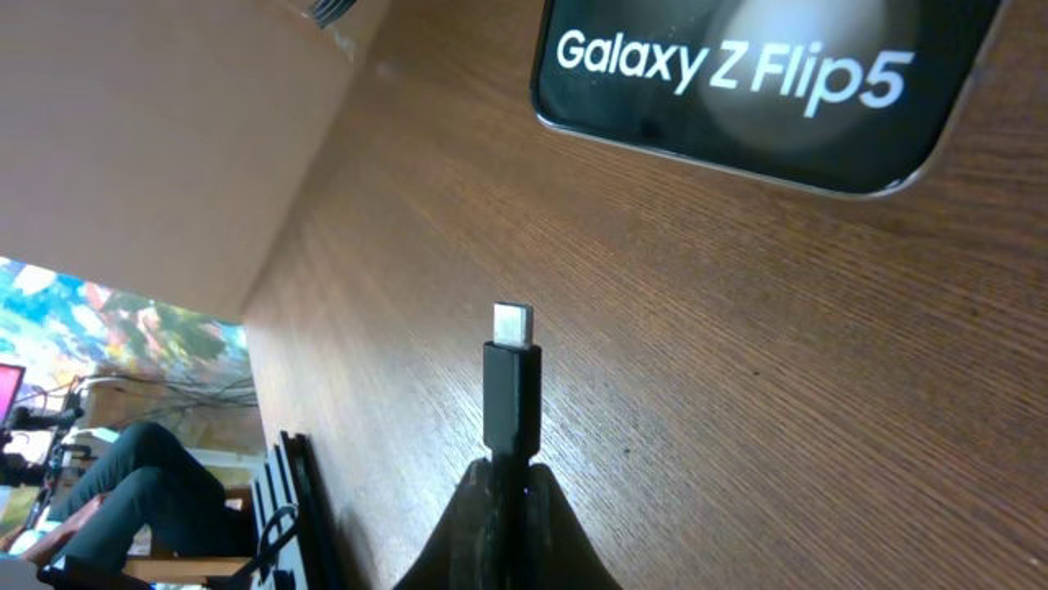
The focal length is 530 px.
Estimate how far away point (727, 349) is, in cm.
20.4
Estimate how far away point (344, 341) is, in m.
0.459
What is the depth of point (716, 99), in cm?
8.2
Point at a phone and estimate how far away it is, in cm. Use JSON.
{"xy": [798, 92], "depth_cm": 7.4}
